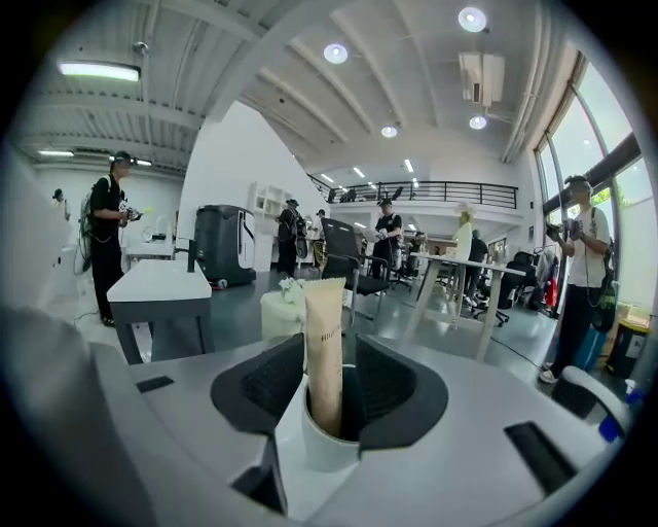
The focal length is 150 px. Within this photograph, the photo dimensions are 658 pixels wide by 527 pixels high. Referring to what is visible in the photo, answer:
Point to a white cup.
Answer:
(327, 449)

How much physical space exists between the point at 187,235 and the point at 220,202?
0.791 meters

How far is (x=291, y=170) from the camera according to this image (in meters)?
3.638

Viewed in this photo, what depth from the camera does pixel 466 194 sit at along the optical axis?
4051 millimetres

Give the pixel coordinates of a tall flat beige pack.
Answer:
(325, 350)

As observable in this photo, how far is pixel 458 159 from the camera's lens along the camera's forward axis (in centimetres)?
386.0

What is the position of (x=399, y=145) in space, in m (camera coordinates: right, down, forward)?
(2.624, -4.290, 4.763)

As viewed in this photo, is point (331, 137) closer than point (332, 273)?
No

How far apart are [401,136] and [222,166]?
596.2 cm

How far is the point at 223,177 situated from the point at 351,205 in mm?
4888

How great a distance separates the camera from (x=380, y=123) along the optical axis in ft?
14.526

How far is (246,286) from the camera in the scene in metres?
1.997

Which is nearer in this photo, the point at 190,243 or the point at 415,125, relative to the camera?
the point at 190,243

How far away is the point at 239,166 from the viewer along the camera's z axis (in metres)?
2.363

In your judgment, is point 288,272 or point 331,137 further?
point 331,137

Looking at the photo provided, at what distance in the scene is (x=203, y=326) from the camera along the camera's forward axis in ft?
1.643

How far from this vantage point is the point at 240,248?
1941 millimetres

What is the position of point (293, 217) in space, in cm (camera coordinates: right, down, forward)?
(-73.1, -86.5, 306.3)

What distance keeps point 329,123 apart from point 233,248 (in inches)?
227.13
